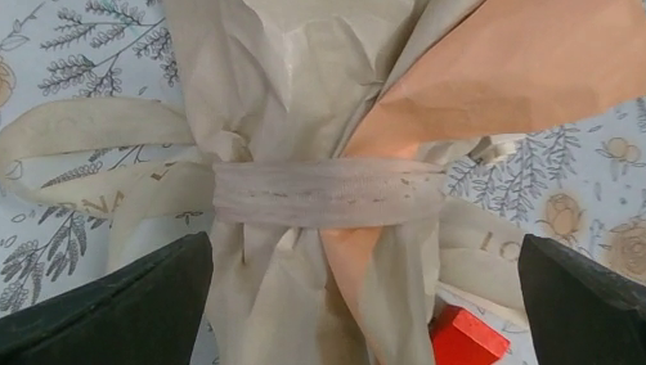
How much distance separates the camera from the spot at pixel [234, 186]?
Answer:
Around 190 millimeters
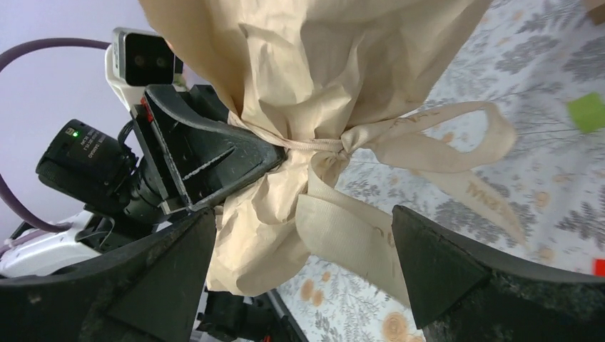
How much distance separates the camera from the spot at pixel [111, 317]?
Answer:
Around 69 millimeters
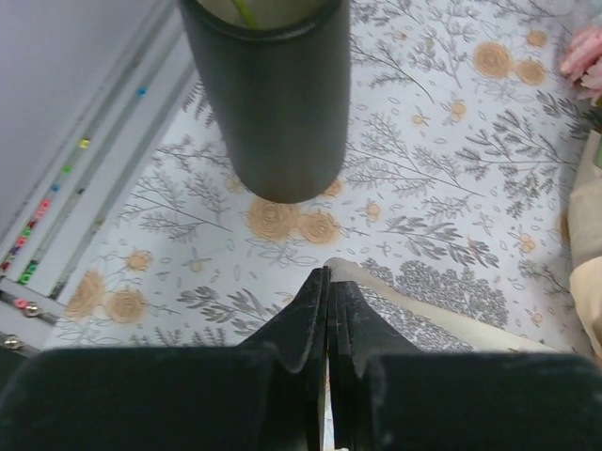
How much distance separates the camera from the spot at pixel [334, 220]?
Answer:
Around 355 millimeters
